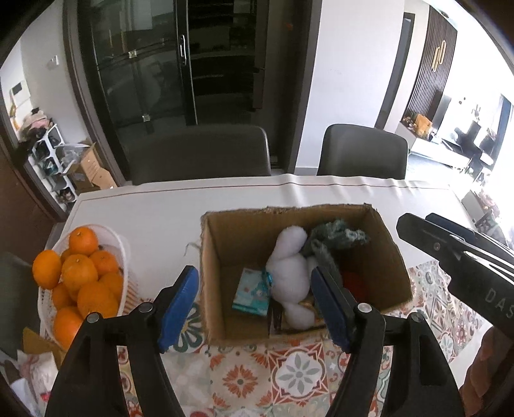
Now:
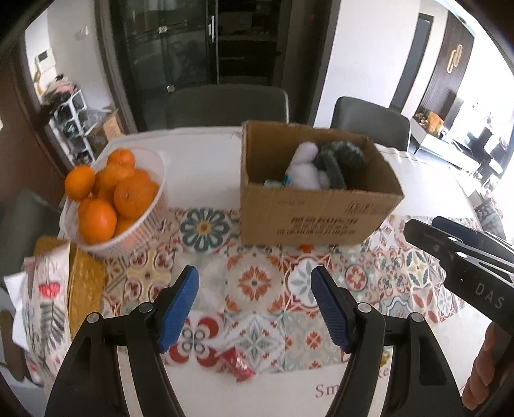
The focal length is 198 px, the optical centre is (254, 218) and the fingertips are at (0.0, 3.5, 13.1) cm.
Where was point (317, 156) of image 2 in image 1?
[305, 244]
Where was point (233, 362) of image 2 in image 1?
out of view
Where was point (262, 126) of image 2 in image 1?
[228, 218]
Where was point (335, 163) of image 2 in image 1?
[329, 258]
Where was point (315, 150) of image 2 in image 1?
[303, 236]
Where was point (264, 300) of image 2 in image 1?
[252, 397]
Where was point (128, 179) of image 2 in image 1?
[89, 283]
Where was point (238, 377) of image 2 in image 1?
out of view
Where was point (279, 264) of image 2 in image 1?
[265, 361]
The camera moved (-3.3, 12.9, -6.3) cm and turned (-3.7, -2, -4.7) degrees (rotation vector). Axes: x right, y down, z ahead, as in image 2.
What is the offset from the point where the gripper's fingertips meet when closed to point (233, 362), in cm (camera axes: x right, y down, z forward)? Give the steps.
Match in image 1: out of view, so can't triangulate
Depth ≈ 22.2 cm
Right of the camera ≈ -3.0 cm
Down from the camera ≈ 20.3 cm
From the fingertips = (right, down, depth) - fingertips = (-3.0, 20.3, 22.2) - (0.0, 3.5, 13.1) = (-3.0, 16.8, 9.1) cm
Would closing now pinch that exact spot? no
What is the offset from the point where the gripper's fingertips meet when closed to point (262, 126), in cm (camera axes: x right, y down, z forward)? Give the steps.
Match in image 1: (228, 218)
Lens distortion: too large to triangulate
Depth ≈ 29.2 cm
Right of the camera ≈ 1.3 cm
Down from the camera ≈ -14.6 cm
From the fingertips = (right, down, depth) - fingertips = (1.3, -14.6, 29.2) - (0.0, 3.5, 13.1) = (1.3, -18.1, 16.1) cm
Would closing now pinch that exact spot? no
